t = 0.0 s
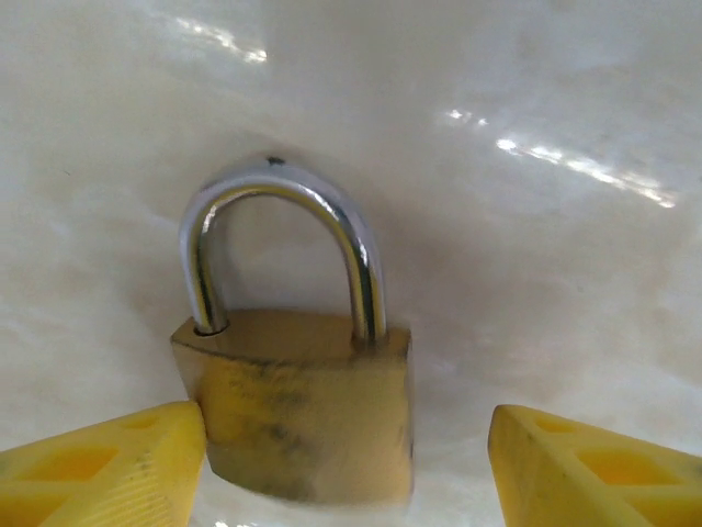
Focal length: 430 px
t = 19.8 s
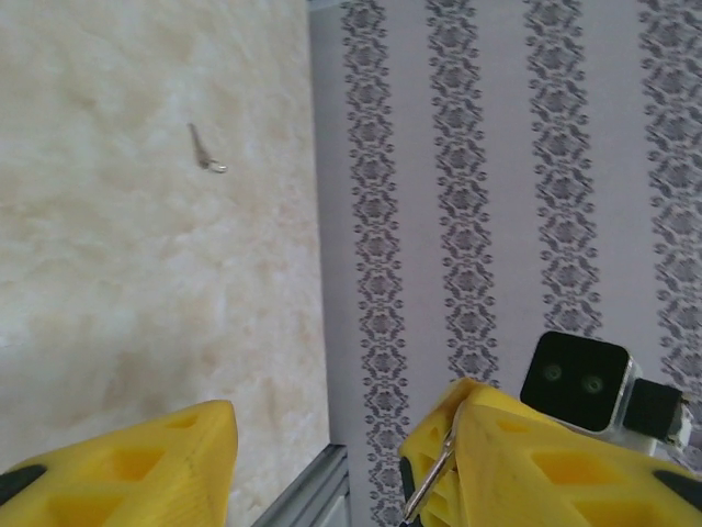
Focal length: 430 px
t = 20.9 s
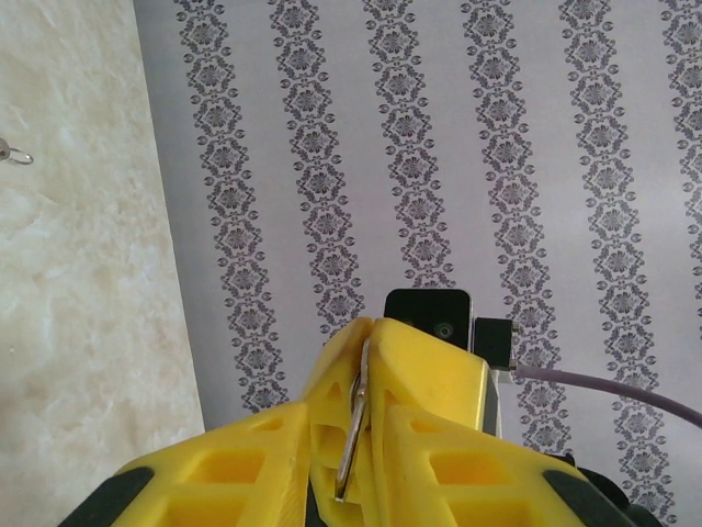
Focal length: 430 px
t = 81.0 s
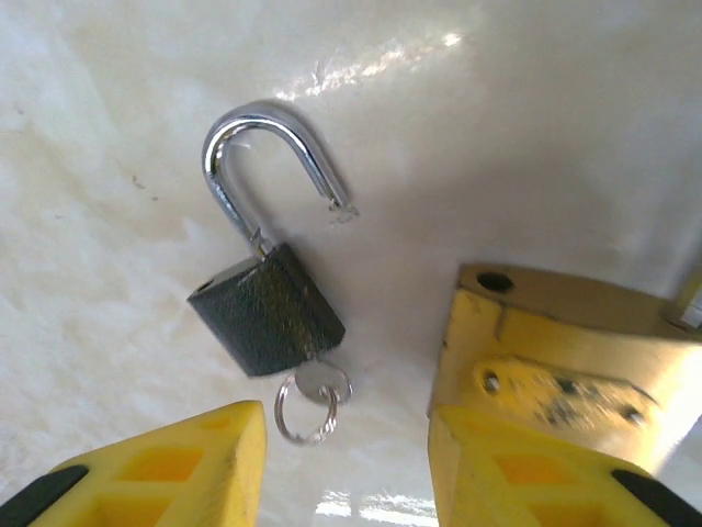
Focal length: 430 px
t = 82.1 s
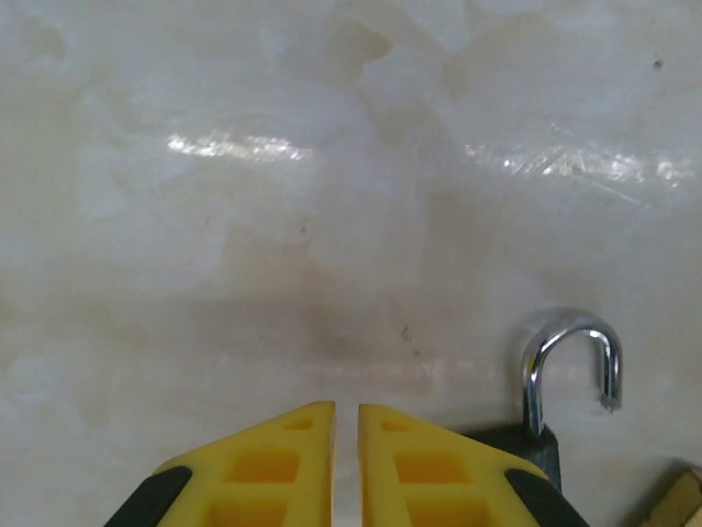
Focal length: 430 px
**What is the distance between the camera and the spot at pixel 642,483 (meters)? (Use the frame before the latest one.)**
Roughly 0.061 m.

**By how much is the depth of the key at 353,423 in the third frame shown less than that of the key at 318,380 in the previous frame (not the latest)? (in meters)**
0.024 m.

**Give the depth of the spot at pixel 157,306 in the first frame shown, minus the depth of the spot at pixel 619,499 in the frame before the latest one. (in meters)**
0.037 m.

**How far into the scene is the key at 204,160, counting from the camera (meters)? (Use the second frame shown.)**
Roughly 0.386 m.

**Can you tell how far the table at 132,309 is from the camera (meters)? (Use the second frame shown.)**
Roughly 0.298 m.

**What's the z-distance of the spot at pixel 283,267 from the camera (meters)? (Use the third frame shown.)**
Roughly 0.630 m.

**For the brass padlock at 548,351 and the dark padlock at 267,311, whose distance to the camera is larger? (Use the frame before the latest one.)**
The dark padlock.

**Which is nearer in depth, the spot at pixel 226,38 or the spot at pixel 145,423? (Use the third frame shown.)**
The spot at pixel 145,423.

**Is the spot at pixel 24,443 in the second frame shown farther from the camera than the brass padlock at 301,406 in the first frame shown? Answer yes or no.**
Yes.

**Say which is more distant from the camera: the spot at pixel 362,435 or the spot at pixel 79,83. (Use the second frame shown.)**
The spot at pixel 362,435.

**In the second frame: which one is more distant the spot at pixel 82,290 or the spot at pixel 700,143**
The spot at pixel 700,143.

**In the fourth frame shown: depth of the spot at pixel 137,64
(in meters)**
Roughly 0.096 m.

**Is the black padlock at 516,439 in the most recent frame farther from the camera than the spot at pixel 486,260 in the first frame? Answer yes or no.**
Yes.

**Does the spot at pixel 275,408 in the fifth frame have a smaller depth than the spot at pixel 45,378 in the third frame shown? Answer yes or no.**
Yes.

